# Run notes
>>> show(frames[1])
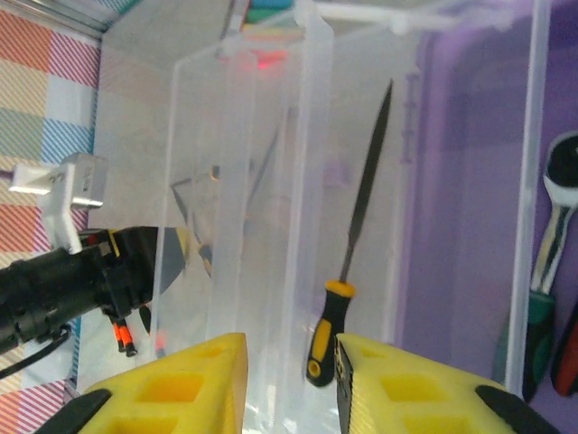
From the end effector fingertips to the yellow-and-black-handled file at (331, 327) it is 11 centimeters.
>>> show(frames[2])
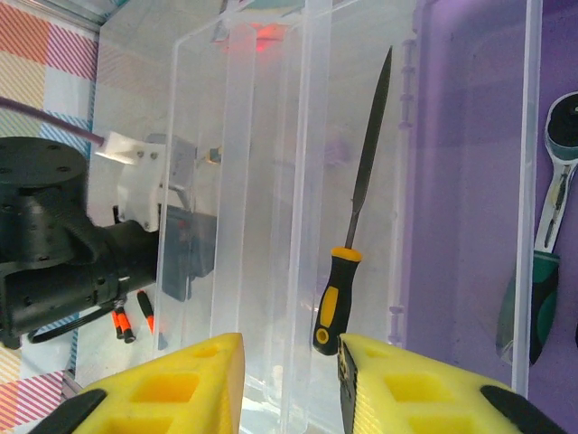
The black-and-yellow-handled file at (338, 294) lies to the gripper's right.
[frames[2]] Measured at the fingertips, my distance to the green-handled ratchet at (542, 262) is 17 centimeters.
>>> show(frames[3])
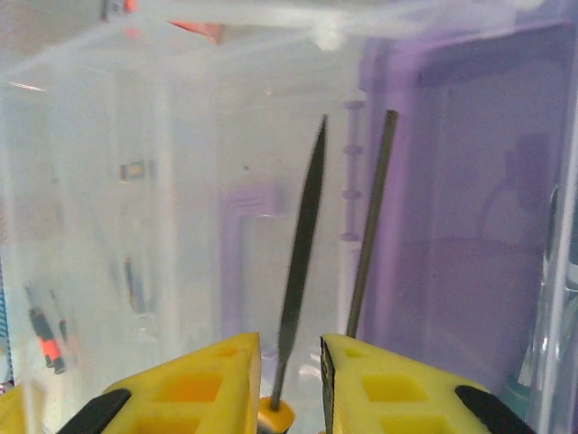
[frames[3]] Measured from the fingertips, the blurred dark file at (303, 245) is 4 centimeters away.
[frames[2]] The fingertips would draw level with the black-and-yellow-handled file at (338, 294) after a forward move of 9 centimeters.
